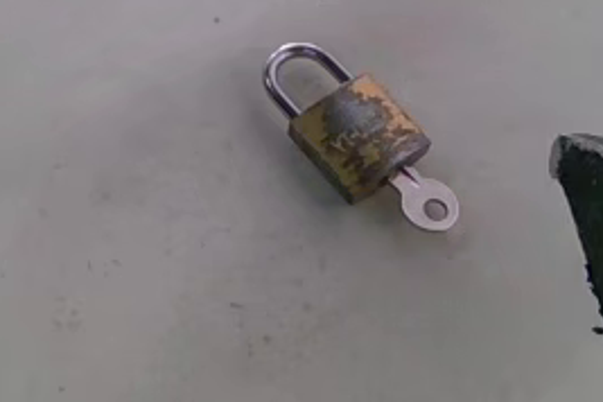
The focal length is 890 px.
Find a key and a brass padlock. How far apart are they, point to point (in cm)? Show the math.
Key: at (427, 206), depth ~ 20.2 cm
Brass padlock: at (351, 134), depth ~ 20.3 cm
Offset across the image ~ 2.4 cm
Depth offset = 20.3 - 20.2 = 0.1 cm
Straight-line distance = sqrt(offset across the image**2 + depth offset**2) = sqrt(2.4**2 + 0.1**2) = 2.4 cm
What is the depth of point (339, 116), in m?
0.206
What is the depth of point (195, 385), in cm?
18.6
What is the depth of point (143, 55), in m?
0.231
